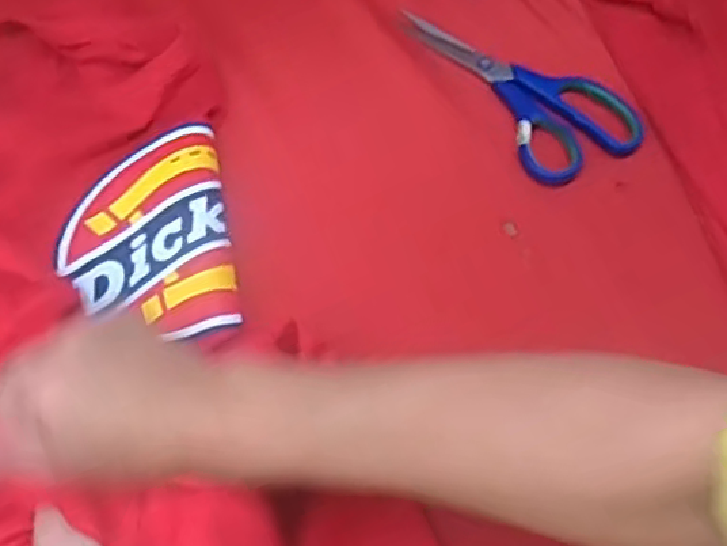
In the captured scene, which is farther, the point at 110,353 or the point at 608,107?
the point at 608,107

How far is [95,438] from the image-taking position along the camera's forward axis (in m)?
0.326

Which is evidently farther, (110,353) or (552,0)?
(552,0)

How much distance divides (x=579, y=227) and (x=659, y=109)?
10.1 centimetres

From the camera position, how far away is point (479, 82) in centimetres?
54.7

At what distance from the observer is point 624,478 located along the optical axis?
0.292 meters

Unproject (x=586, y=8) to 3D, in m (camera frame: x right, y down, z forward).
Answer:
(0.153, -0.185, 0.585)

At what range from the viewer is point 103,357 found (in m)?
0.329

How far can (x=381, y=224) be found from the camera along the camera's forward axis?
20.44 inches

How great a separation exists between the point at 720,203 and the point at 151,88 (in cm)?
36.3

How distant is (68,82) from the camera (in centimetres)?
49.1

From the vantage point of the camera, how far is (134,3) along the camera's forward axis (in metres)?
0.548

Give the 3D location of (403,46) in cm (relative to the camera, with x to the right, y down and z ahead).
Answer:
(2.5, -15.6, 55.9)

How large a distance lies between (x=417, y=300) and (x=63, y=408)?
241 millimetres

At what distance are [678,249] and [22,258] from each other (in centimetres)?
38.5

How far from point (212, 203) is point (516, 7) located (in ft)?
0.907

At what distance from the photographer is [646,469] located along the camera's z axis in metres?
0.288

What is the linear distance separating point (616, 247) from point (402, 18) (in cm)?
21.5

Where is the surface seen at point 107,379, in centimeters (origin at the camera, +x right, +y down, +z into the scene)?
(-11.0, 4.5, 32.7)

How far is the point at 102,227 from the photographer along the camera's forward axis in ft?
1.518
